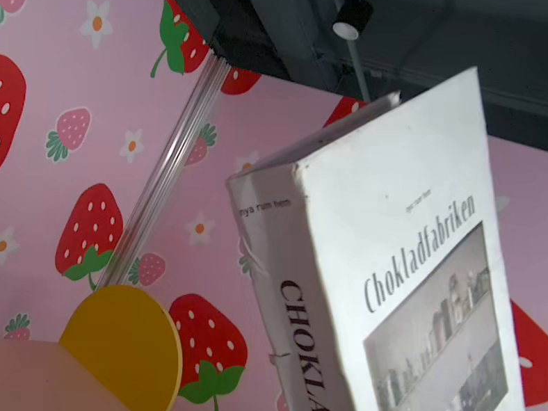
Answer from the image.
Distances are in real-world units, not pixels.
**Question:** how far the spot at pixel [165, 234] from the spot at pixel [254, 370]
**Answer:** Roughly 301 mm in a straight line.

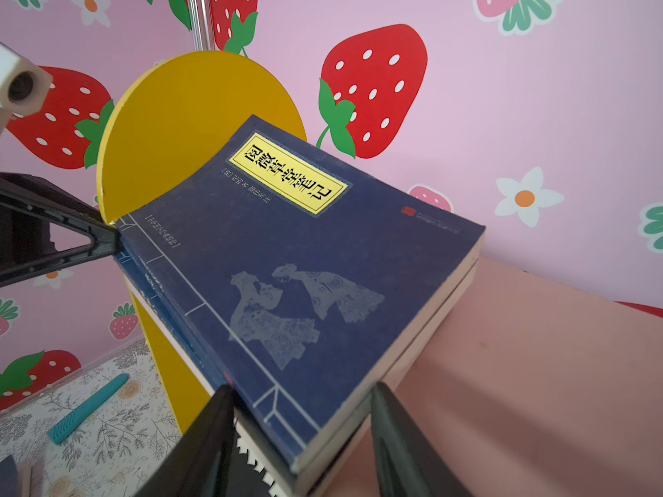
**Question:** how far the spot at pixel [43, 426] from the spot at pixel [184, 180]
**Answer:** Roughly 621 mm in a straight line.

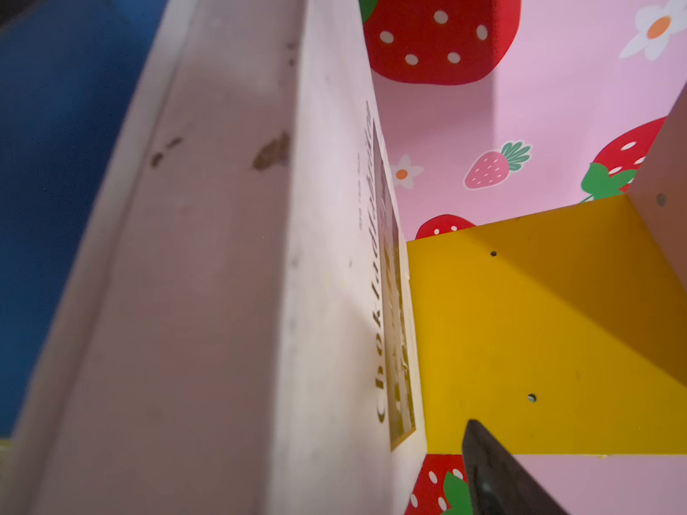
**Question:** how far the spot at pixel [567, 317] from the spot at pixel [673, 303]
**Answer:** Roughly 70 mm in a straight line.

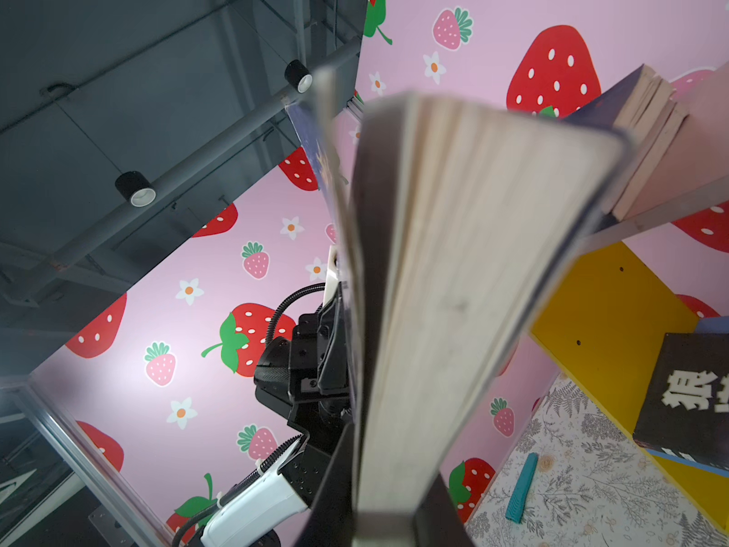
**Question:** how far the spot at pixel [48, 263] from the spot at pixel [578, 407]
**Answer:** Roughly 3004 mm in a straight line.

